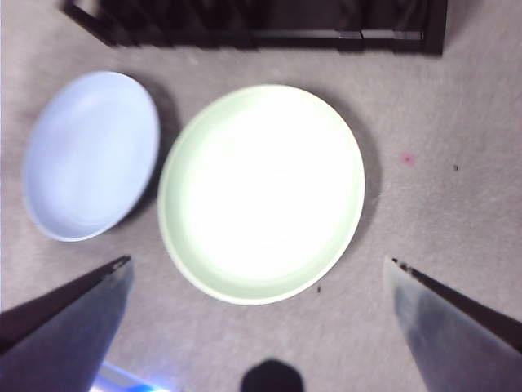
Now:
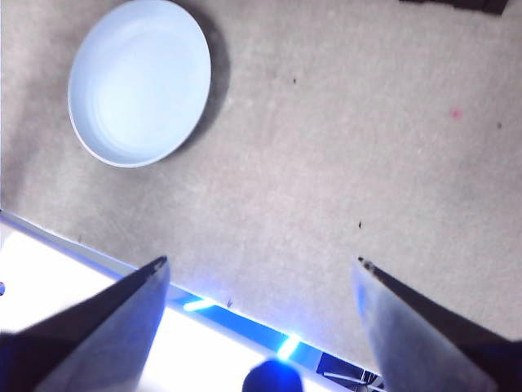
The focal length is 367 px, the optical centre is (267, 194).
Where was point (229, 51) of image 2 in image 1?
[179, 115]
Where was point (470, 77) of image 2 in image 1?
[418, 120]
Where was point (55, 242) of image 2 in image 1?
hidden
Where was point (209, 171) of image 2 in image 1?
[160, 240]
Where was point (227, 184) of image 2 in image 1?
[178, 252]
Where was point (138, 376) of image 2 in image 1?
on the gripper
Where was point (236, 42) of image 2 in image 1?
[186, 107]
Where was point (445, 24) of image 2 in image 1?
[387, 71]
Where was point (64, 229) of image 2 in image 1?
hidden
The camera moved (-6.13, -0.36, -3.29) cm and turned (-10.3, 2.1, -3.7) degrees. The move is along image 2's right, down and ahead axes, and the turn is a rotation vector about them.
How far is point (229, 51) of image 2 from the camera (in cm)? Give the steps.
In image 1: (179, 115)
Lens distortion: small
With the camera's turn undone = (179, 115) rotated by (10.3, -2.1, 3.7) degrees = (167, 35)
Shift in x = 167 − 229 = -62 px
Pixels from centre = 167 − 267 = -100 px
Depth = (focal length × move right − pixels from centre × move ahead) ÷ shift = (367 × (-6.13) − (-100) × (-3.29)) ÷ (-62) = (-2249.71 − 329) ÷ (-62) = -2578.71 ÷ (-62) = 41.6 cm
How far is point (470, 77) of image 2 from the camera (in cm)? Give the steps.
In image 1: (418, 120)
Lens distortion: small
With the camera's turn undone = (418, 120) rotated by (10.3, -2.1, 3.7) degrees = (417, 60)
Shift in x = 417 − 470 = -53 px
Pixels from centre = 417 − 267 = 150 px
Depth = (focal length × move right − pixels from centre × move ahead) ÷ shift = (367 × (-6.13) − 150 × (-3.29)) ÷ (-53) = (-2249.71 − (-493.5)) ÷ (-53) = -1756.21 ÷ (-53) = 33.1 cm
